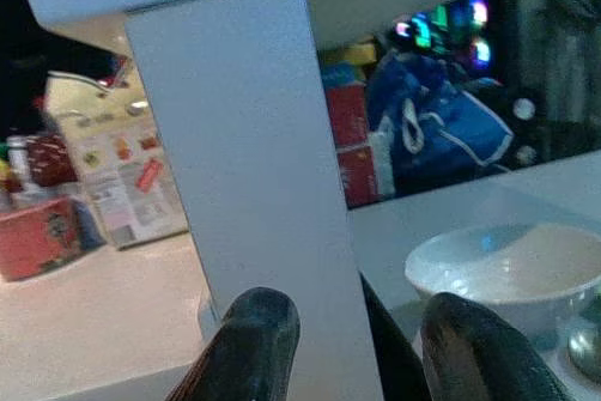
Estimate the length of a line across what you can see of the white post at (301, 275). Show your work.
True span ≈ 8.7 cm
Opposite edges: (211, 294), (356, 265)
Apparent span = sqrt((356 - 211)^2 + (294 - 265)^2) = 148 px
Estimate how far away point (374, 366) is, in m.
0.301
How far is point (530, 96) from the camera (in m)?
1.135
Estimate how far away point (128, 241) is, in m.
0.591
